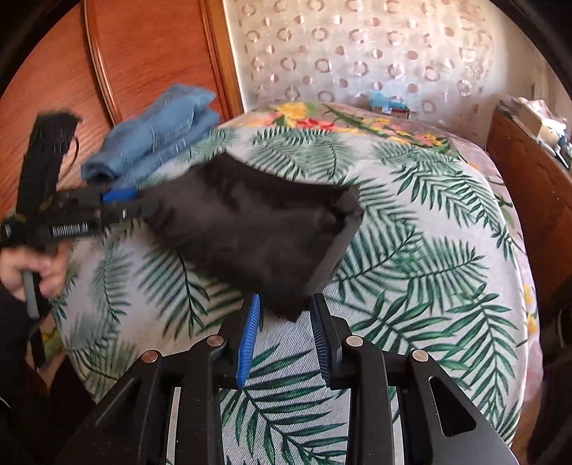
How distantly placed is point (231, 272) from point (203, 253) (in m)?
0.033

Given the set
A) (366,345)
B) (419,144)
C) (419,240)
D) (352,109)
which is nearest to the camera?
(366,345)

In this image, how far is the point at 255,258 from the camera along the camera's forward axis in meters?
0.163

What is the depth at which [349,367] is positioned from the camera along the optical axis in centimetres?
6.9

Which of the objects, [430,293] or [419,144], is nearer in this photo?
[430,293]

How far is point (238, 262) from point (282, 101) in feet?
7.101

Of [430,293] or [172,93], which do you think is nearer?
[430,293]

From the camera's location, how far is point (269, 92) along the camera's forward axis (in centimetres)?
179.4

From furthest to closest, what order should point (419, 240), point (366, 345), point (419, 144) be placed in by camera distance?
point (419, 144) → point (419, 240) → point (366, 345)

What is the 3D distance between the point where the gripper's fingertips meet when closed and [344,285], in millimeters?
52

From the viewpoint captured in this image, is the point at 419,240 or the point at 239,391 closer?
the point at 239,391

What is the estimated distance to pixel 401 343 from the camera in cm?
12.2

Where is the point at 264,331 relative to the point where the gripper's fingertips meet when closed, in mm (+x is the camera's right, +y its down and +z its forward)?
(-14, 21, 12)

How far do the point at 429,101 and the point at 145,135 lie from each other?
1947 mm

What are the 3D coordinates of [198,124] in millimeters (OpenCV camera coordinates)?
(-164, -231, 357)

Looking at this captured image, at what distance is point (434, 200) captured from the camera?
8.27 inches

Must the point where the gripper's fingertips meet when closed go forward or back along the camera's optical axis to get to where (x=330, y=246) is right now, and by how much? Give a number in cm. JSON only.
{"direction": "forward", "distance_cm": 2.5}

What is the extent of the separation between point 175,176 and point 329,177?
8.77 inches

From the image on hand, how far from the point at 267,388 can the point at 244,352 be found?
0.062 meters

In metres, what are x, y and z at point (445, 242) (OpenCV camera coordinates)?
(0.153, -0.003, 0.172)

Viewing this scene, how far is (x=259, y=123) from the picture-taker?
988 mm

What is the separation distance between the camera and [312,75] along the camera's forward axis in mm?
1513

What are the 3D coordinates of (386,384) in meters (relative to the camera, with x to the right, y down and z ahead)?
(0.031, 0.042, 0.053)

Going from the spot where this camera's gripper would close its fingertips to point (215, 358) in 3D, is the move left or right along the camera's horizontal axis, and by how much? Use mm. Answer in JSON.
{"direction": "left", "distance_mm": 26}

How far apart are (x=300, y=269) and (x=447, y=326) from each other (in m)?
0.120

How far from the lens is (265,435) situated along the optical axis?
0.316ft

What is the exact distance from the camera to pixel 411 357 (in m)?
0.064
